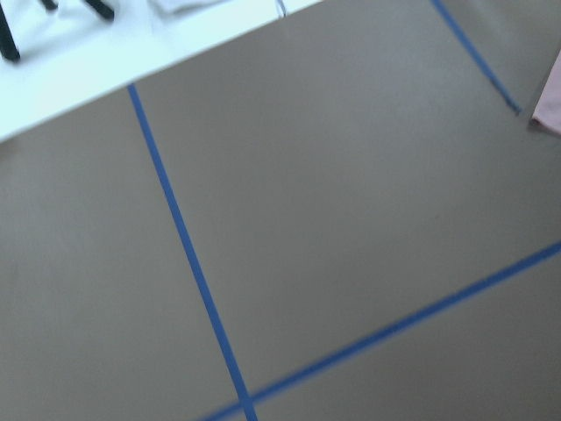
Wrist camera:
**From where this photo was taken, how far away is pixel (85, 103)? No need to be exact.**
The depth is 0.53 m.

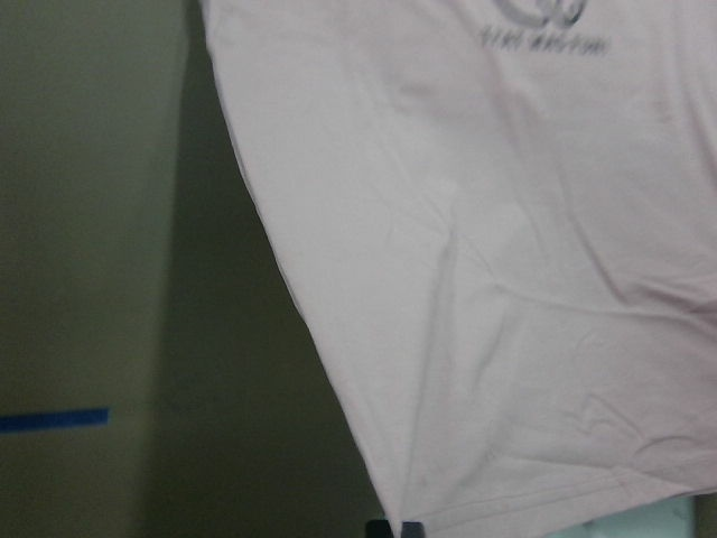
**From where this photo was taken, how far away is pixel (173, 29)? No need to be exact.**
The depth is 0.34 m.

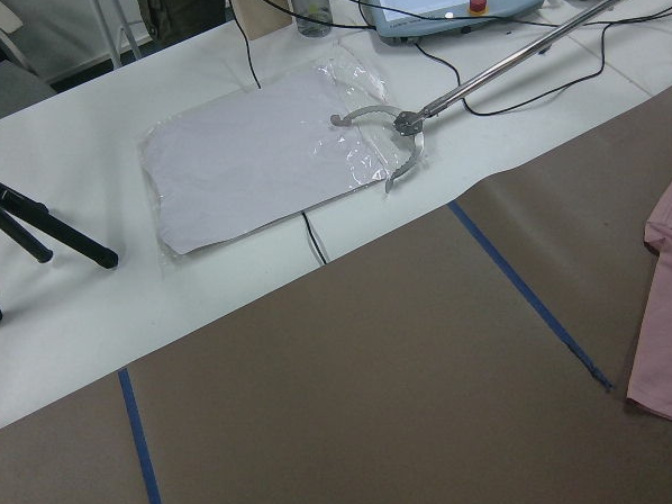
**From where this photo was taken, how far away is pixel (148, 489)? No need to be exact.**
The depth is 0.48 m.

